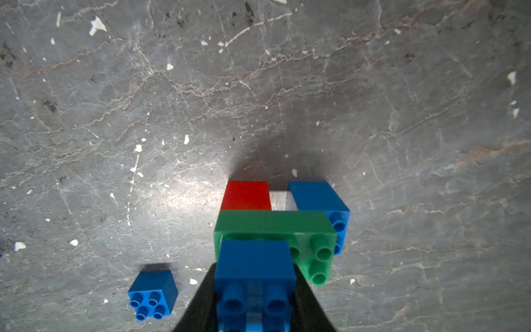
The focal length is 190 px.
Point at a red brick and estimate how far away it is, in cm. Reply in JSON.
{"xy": [246, 195], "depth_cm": 13.1}
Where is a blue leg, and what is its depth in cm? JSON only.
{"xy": [315, 196], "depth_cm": 13.2}
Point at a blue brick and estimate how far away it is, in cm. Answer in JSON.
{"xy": [254, 255], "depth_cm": 8.1}
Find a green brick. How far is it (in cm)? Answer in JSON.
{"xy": [272, 222], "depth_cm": 9.8}
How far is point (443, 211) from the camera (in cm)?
15.8
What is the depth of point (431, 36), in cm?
11.5
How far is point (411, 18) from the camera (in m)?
0.112
